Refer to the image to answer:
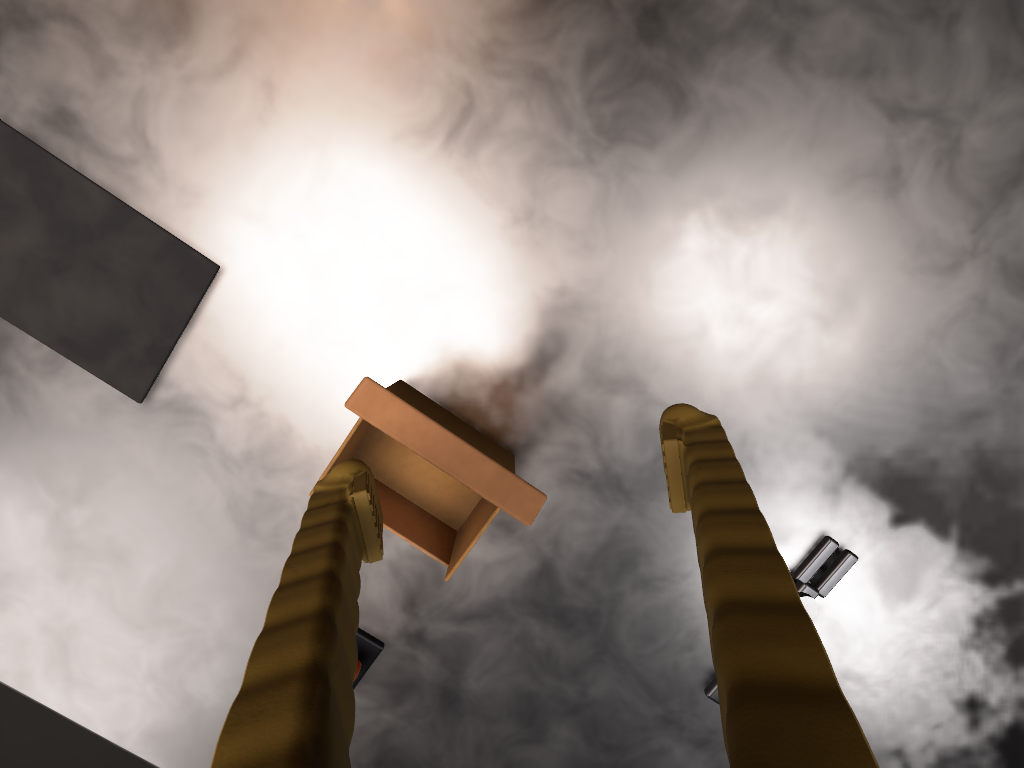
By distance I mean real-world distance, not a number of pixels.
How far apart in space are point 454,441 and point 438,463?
0.014 metres

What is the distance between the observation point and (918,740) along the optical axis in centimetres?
44.6

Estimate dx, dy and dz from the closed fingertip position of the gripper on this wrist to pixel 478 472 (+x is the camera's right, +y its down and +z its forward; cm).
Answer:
(-2.1, 0.2, 0.4)

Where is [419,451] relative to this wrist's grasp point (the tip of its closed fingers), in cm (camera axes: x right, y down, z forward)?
(-5.0, -0.9, -0.1)

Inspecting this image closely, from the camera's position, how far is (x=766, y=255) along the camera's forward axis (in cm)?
37.2

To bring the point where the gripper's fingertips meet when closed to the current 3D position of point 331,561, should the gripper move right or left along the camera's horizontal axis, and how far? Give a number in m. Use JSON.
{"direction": "left", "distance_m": 0.058}

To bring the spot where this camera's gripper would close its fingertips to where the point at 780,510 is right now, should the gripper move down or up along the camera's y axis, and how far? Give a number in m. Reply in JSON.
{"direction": "down", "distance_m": 0.070}

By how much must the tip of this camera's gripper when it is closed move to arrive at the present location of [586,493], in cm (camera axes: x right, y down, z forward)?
(6.3, 5.5, 17.5)

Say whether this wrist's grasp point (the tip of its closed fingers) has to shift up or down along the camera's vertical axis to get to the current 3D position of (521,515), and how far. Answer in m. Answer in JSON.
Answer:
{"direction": "down", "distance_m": 0.025}

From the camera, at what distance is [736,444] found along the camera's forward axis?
15.65 inches

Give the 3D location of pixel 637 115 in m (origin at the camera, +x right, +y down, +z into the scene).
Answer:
(0.098, -0.210, 0.355)

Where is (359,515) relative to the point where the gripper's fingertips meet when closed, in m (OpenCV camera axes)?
(-0.067, 0.012, -0.040)

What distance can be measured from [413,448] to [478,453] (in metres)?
0.033

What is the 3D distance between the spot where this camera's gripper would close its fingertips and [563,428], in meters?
0.171

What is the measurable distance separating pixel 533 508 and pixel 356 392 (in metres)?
0.108

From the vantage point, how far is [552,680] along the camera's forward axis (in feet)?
1.427

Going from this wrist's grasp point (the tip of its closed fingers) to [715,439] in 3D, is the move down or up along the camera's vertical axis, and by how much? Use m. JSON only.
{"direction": "up", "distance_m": 0.021}

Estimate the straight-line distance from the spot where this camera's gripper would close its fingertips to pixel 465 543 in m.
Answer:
0.148

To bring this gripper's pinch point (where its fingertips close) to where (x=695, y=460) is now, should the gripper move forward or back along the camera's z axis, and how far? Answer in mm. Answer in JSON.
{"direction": "back", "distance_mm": 62}

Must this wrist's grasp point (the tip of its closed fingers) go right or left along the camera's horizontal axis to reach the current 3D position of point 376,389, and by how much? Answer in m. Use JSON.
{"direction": "left", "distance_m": 0.072}
